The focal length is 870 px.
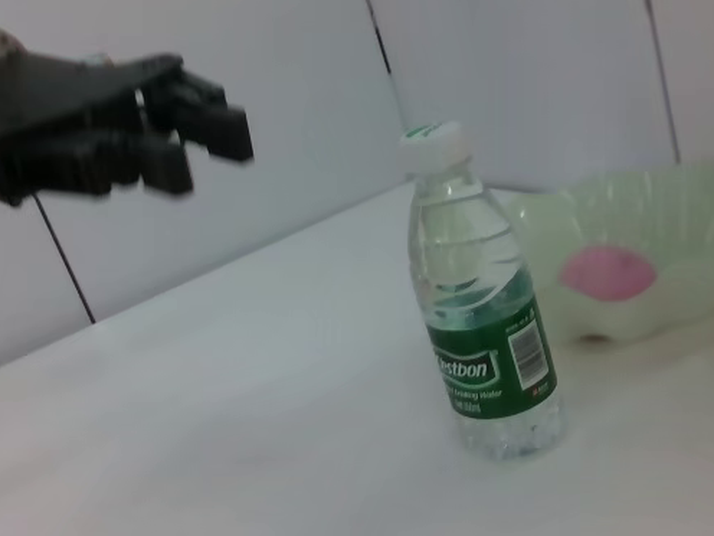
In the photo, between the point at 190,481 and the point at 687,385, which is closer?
the point at 687,385

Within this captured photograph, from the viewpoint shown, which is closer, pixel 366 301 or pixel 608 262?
pixel 608 262

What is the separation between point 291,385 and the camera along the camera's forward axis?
2.061 feet

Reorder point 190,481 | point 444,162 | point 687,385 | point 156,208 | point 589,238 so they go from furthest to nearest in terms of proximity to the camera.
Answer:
point 156,208
point 589,238
point 190,481
point 687,385
point 444,162

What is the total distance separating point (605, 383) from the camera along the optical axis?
501mm

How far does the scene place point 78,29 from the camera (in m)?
0.85

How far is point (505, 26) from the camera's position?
2.609 feet

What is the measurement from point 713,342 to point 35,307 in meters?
0.66

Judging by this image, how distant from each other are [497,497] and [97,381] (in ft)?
1.40

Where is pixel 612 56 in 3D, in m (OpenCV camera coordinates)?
(0.210, -0.174, 0.705)

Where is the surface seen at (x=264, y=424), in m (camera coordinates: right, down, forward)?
(-0.061, 0.103, 0.585)

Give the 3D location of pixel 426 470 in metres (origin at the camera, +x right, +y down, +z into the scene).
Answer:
(0.038, 0.110, 0.476)

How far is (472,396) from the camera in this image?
44.4 centimetres

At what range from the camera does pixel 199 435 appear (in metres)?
0.60

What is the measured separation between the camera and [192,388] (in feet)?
2.22

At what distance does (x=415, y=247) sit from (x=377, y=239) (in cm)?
43.2

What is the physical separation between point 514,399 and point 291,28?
2.017ft

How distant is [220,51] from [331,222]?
0.720 ft

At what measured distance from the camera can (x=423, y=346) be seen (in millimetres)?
620

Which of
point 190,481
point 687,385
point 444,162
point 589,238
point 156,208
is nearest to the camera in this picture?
point 444,162

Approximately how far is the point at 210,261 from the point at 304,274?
0.524 ft

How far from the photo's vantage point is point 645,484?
40.9cm

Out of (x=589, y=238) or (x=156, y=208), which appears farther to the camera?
(x=156, y=208)
